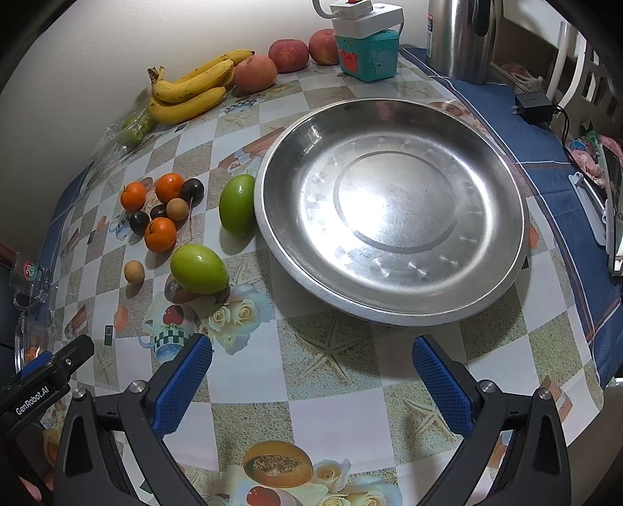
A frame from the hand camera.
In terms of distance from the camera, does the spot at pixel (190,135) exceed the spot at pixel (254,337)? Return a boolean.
True
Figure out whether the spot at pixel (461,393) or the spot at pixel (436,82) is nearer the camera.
That would be the spot at pixel (461,393).
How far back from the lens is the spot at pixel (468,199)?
About 0.179 metres from the camera.
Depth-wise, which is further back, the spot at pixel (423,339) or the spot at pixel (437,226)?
It would be the spot at pixel (437,226).
